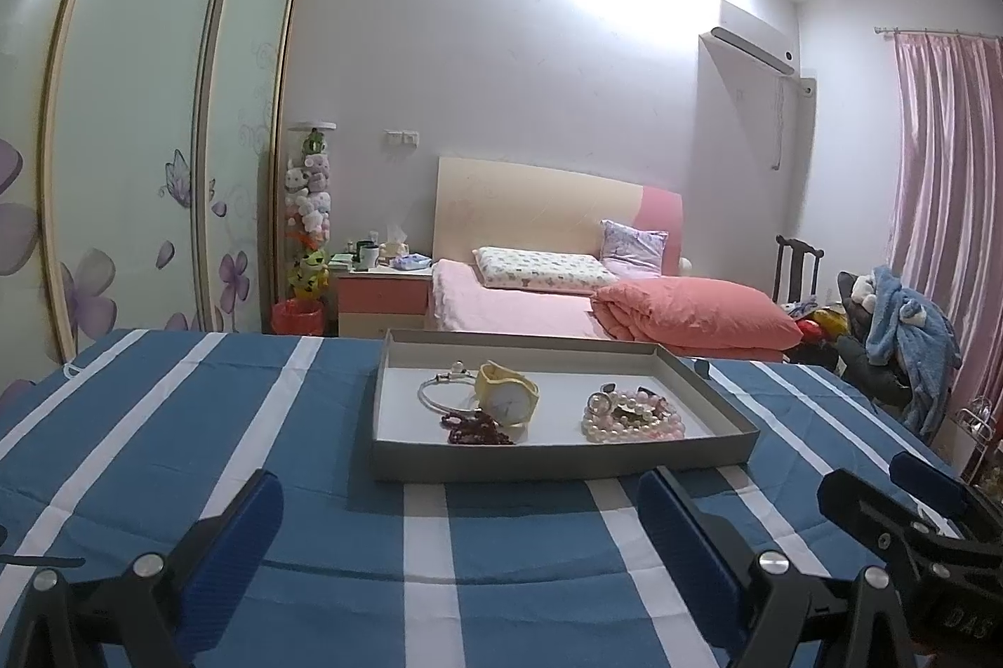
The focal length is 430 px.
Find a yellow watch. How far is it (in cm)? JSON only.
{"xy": [507, 392], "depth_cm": 34.0}
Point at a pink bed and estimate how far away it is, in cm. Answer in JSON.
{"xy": [534, 311], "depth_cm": 162.2}
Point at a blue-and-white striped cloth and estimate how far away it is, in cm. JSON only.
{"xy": [323, 599], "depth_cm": 18.4}
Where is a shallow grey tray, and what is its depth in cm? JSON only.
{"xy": [562, 459], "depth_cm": 28.0}
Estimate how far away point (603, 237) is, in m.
2.169
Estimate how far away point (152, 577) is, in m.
0.053
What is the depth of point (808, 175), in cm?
208.8
